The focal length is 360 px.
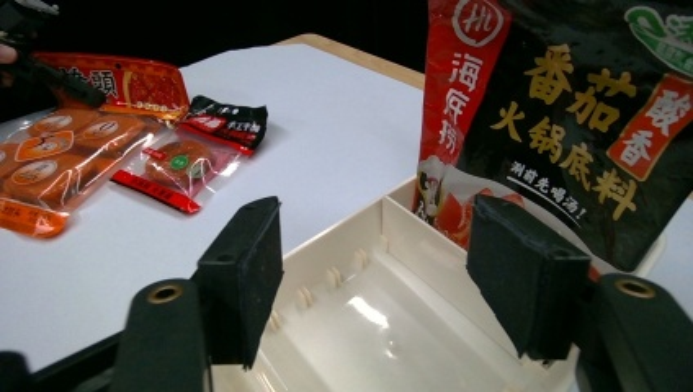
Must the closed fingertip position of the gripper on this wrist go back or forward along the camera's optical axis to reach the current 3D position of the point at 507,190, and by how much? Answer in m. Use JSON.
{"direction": "forward", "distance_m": 0.072}

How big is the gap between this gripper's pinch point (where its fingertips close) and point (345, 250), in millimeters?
141

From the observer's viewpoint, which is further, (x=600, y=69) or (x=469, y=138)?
(x=469, y=138)

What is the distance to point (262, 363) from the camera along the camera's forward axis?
22.0cm

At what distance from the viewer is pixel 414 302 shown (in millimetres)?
244

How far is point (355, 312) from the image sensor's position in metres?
0.241

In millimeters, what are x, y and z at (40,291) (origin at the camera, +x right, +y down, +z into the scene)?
(-230, 72, 266)

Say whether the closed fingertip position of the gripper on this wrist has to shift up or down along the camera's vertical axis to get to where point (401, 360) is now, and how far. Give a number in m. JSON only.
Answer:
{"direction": "down", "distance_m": 0.094}

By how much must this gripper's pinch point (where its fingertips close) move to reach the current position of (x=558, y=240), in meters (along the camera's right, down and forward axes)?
(0.036, 0.003, -0.037)

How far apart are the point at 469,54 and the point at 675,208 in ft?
0.376

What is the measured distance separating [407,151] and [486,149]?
193 millimetres

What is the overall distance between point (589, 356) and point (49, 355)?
0.978 feet

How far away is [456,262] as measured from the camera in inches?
8.49

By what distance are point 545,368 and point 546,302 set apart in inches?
6.58

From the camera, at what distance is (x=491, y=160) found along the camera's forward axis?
7.44 inches

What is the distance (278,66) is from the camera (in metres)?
0.551

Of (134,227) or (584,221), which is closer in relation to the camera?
(584,221)

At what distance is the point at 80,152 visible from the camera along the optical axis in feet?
1.190

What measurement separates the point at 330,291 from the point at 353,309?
0.021 metres

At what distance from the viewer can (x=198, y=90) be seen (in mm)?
500

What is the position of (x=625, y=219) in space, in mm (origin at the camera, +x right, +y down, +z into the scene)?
(104, 9, 132)

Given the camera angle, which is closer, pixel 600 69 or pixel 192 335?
pixel 192 335

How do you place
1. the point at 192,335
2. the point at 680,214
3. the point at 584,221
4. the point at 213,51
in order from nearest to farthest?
the point at 192,335 < the point at 584,221 < the point at 680,214 < the point at 213,51

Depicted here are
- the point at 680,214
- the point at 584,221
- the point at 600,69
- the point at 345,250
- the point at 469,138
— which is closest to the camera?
the point at 600,69

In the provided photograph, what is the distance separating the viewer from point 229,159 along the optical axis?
1.215 feet

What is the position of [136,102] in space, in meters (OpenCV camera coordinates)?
(-0.261, -0.117, 0.440)

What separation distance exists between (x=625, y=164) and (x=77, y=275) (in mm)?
351
